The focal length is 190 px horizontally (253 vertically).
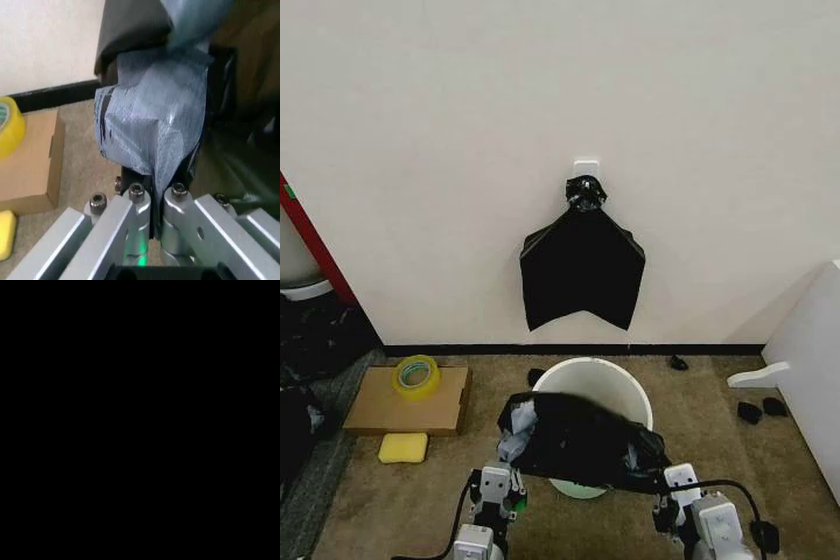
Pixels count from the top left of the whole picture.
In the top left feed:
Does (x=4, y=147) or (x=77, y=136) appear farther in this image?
(x=77, y=136)

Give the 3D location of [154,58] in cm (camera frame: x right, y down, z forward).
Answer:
(0.8, -3.5, 10.9)

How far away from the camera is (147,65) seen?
0.358ft

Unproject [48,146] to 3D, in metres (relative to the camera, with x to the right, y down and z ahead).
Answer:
(-0.214, 0.011, 0.434)

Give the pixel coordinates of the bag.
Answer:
(153,128)

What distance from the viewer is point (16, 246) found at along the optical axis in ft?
1.204

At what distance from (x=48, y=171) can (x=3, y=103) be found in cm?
18.4

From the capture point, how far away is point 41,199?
1.251 ft

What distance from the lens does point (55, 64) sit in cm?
49.6

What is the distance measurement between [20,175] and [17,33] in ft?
0.808

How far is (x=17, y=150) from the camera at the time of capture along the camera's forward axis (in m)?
0.425

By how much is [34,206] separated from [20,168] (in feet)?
0.231

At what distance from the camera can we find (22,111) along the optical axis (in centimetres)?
56.5

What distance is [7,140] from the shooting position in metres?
0.411

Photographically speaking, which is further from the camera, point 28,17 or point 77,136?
point 77,136

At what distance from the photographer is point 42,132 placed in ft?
1.491

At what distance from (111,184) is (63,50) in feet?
0.931
